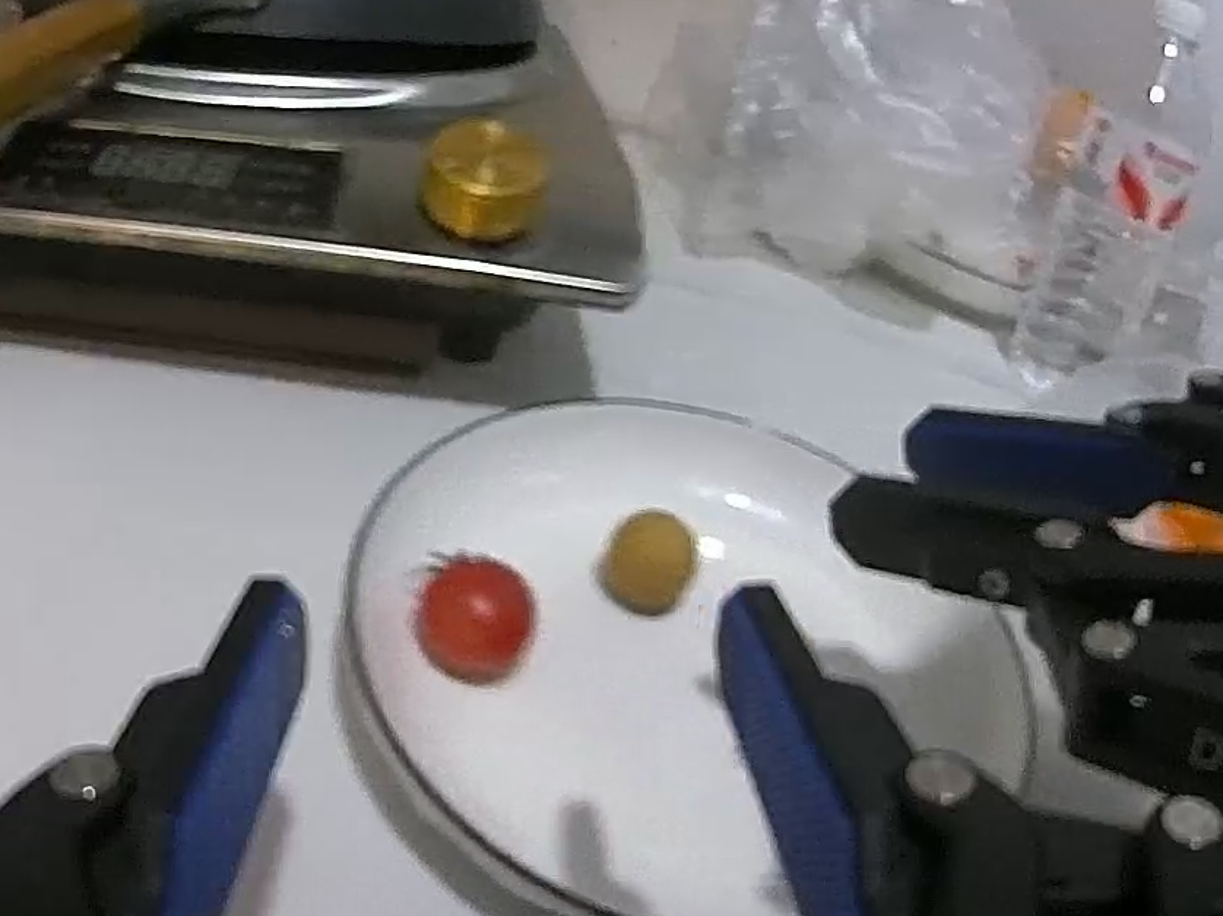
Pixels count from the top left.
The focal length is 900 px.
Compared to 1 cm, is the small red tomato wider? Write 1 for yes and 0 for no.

1

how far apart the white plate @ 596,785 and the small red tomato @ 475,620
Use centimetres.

4.7 cm

